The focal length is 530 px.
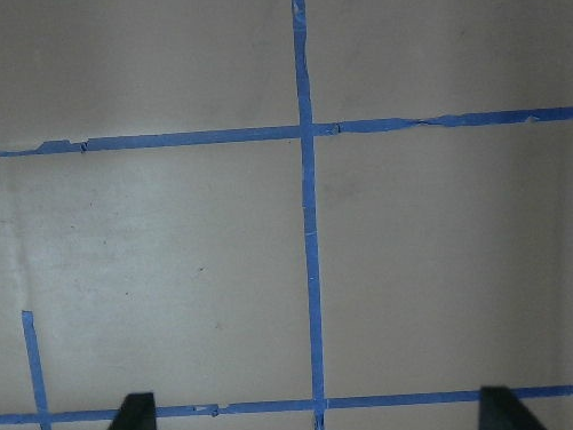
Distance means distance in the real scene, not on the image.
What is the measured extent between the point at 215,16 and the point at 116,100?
4.01 inches

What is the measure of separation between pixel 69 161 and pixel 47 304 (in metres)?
0.126

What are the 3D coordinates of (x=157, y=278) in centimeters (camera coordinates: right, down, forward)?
(-10.9, 5.4, 44.8)

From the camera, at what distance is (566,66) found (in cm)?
41.8

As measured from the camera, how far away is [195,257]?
445 millimetres

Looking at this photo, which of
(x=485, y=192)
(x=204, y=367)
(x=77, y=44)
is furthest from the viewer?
(x=204, y=367)

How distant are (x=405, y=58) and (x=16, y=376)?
42.6 cm

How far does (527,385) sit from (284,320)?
222 millimetres

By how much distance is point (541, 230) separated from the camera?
0.444 meters

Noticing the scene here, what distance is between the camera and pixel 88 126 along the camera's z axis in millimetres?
421

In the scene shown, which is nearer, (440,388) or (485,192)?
(485,192)

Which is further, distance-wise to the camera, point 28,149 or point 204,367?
point 204,367

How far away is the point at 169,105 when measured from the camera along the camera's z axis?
1.375 ft

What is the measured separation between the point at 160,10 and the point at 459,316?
13.72 inches

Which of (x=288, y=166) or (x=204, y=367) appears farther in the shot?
(x=204, y=367)

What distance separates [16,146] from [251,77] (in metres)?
0.197

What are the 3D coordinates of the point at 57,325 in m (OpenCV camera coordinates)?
(-0.197, 0.095, 0.455)

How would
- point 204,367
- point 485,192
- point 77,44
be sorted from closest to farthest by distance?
point 77,44 < point 485,192 < point 204,367

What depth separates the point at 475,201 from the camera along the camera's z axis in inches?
17.27

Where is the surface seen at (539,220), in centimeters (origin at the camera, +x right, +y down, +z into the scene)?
(20.8, 0.4, 44.3)

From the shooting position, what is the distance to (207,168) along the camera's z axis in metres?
0.430

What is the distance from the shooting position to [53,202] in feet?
1.422

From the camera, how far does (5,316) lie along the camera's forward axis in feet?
1.486
